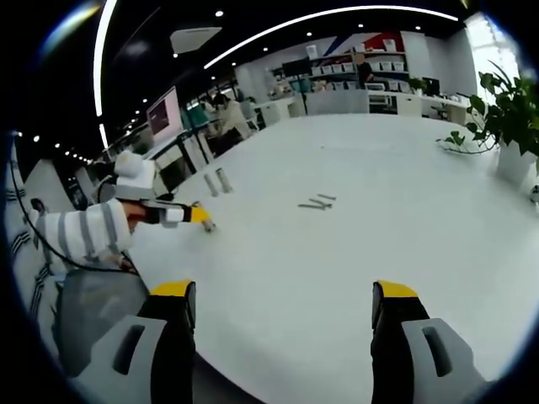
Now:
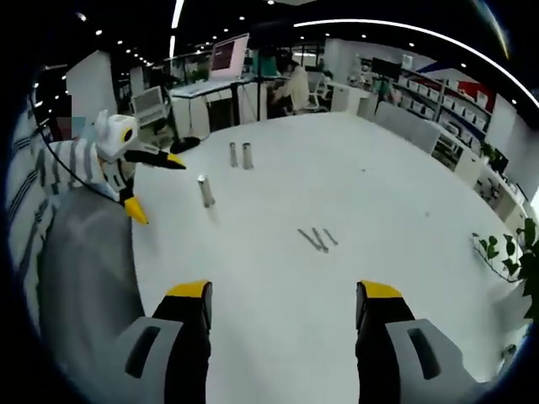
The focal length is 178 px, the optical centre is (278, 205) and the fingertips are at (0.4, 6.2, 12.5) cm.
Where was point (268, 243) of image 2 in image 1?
[280, 226]
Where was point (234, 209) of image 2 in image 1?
[235, 222]
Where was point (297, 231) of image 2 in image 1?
[299, 206]
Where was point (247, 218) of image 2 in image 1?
[250, 221]
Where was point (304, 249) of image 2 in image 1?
[311, 215]
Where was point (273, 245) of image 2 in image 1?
[285, 225]
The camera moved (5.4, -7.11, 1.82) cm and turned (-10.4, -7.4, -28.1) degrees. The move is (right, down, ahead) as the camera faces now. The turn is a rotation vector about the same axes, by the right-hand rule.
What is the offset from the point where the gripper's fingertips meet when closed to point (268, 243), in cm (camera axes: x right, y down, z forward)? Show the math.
Same point in image 1: (280, 226)
Lens distortion: small
Corrected for the turn = (280, 226) rotated by (10.4, 7.4, 28.1) degrees = (300, 199)
Shift in y = 199 - 243 = -44 px
Pixels from centre = 199 - 205 = -6 px
Depth = (focal length × move down - pixels from centre × move ahead) / shift = (178 × (-7.11) - (-6) × 1.82) / (-44) = (-1265.58 - (-10.92)) / (-44) = -1254.66 / (-44) = 28.5 cm
Right of the camera ≈ -1.7 cm
Down from the camera ≈ 6.3 cm
Offset = (right, down, depth) - fingertips = (-1.7, 6.3, 28.5) - (0.4, 6.2, 12.5) = (-2.1, 0.1, 16.0) cm
Between the fingers? no
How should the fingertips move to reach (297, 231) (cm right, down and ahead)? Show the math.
Same point in image 1: (299, 206)
Lens distortion: small
Corrected for the turn = (299, 206) rotated by (10.4, 7.4, 28.1) degrees = (327, 190)
Shift in y = 190 - 231 = -41 px
Pixels from centre = 190 - 205 = -15 px
Depth = (focal length × move down - pixels from centre × move ahead) / shift = (178 × (-7.11) - (-15) × 1.82) / (-41) = (-1265.58 - (-27.3)) / (-41) = -1238.28 / (-41) = 30.2 cm
Right of the camera ≈ 3.3 cm
Down from the camera ≈ 4.6 cm
Offset = (right, down, depth) - fingertips = (3.3, 4.6, 30.2) - (0.4, 6.2, 12.5) = (2.9, -1.6, 17.7) cm
Between the fingers? no
